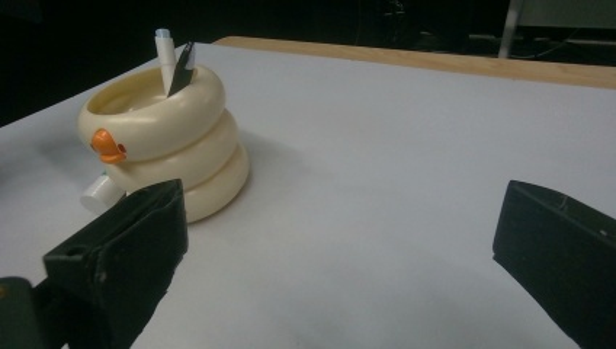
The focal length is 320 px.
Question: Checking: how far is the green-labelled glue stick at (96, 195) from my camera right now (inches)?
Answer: The depth is 10.4 inches.

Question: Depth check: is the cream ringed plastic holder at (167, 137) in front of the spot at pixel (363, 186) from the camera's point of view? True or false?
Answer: true

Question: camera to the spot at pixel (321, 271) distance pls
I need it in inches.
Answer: About 7.9 inches from the camera.

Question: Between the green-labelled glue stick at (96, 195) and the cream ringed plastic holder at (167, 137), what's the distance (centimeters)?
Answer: Estimated: 12.1 centimeters.

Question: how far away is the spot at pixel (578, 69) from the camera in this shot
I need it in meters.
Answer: Close to 0.364 meters.

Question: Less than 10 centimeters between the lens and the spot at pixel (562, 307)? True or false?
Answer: true

